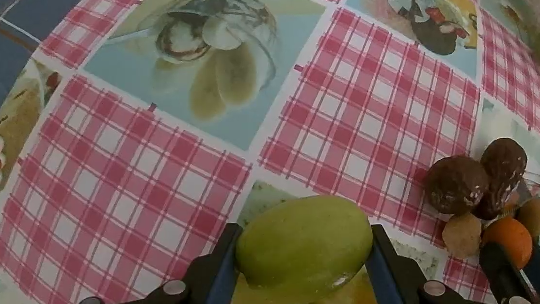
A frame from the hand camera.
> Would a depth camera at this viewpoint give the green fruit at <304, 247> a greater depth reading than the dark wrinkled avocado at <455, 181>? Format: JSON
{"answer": "no"}
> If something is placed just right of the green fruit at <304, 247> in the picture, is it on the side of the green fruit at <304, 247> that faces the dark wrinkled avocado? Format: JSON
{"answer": "yes"}
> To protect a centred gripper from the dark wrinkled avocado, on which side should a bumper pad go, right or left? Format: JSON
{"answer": "right"}
